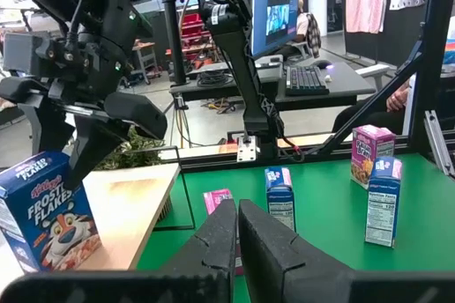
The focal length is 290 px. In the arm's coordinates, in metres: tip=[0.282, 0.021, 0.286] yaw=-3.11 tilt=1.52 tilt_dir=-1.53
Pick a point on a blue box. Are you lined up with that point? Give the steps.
Blue box: pixel (41, 211)
Where the gripper would land if lowered straight down: below the image
Offset right in the image ≈ -0.178 m
Offset up in the image ≈ 0.128 m
Image right, in the arm's axes = (cos(yaw), sin(yaw)) = (cos(-3.11), sin(-3.11)) = (-1.000, -0.032)
Image up, in the arm's axes = (-sin(yaw), cos(yaw)) = (0.032, -1.000)
Move = offset right · image right + offset up · image up = -0.178 · (-1.000, -0.032) + 0.128 · (0.032, -1.000) = (0.182, -0.122) m
Target = tip + move = (0.282, 0.021) + (0.182, -0.122) = (0.464, -0.101) m
Distance to move = √(0.182² + (-0.122)²) = 0.219 m
Lined up (within 0.02 m)? 0.219 ≥ 0.02, so no
